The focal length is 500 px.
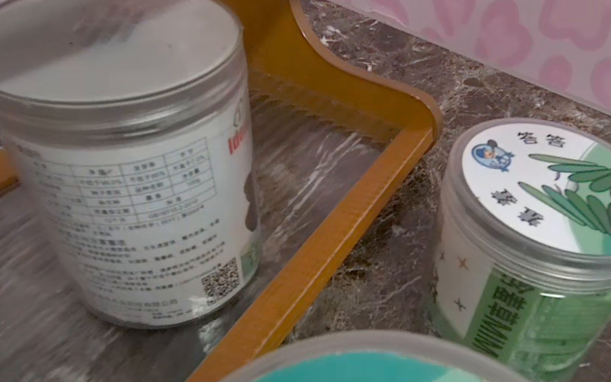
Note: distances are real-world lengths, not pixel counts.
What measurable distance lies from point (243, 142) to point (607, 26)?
0.417 meters

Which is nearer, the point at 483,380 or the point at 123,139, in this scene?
the point at 483,380

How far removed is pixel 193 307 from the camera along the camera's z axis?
213 mm

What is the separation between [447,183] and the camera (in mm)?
187

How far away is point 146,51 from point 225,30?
0.028 m

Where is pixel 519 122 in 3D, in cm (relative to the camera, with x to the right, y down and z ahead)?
(9.3, -2.7, 20.9)

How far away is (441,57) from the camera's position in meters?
0.450

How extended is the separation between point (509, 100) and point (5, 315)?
358 mm

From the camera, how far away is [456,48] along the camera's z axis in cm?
55.9

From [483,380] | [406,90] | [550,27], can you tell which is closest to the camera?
[483,380]

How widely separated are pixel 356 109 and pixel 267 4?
8.2cm

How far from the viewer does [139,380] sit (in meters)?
0.212

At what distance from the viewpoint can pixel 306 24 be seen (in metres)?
0.337

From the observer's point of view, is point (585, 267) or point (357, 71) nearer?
point (585, 267)

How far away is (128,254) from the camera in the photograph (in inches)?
7.39

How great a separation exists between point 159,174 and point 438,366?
0.389 ft

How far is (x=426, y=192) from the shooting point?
0.312 m

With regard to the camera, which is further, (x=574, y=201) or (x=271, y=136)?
(x=271, y=136)

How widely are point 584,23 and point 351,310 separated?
0.388m

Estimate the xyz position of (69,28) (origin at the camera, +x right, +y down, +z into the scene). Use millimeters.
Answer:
(-74, -48, 182)

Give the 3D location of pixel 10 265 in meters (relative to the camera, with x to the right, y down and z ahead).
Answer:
(-0.134, 0.034, 0.254)

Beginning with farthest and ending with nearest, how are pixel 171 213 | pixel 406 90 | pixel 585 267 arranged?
pixel 406 90
pixel 171 213
pixel 585 267

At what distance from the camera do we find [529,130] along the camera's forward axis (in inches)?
8.07
